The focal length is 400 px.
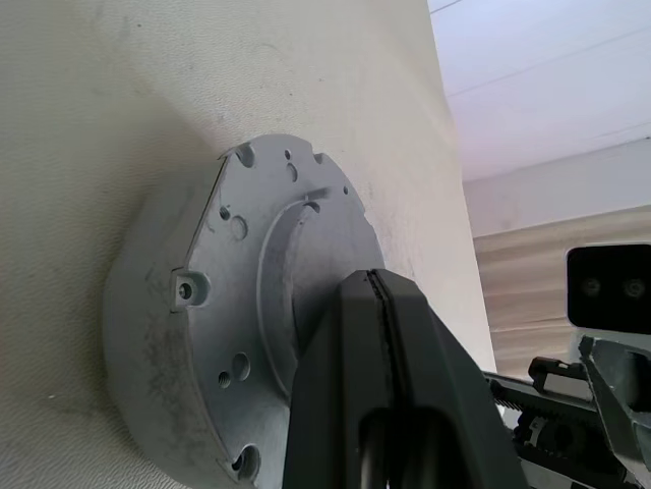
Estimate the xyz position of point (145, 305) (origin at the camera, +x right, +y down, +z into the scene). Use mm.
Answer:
(-33, 9, 72)

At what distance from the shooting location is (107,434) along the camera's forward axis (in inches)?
3.17

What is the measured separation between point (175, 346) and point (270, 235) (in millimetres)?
32

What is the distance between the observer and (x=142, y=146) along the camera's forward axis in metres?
0.099

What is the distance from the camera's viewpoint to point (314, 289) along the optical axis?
0.098 metres

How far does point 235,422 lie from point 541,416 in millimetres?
136

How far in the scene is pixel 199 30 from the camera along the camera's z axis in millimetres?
126

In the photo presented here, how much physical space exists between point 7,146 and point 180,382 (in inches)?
2.11

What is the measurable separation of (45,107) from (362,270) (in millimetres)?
85

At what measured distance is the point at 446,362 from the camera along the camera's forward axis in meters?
0.063

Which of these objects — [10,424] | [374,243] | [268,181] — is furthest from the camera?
[374,243]

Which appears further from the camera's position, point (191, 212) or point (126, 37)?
point (126, 37)

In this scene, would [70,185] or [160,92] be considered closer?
[70,185]

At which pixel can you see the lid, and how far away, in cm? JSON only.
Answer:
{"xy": [276, 256], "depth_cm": 9.0}

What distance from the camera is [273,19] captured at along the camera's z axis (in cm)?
16.8

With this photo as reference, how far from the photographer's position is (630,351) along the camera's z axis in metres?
0.138

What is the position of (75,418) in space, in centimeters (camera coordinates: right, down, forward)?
(-4.8, 3.1, 7.5)

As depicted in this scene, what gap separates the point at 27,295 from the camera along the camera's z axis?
0.233 ft
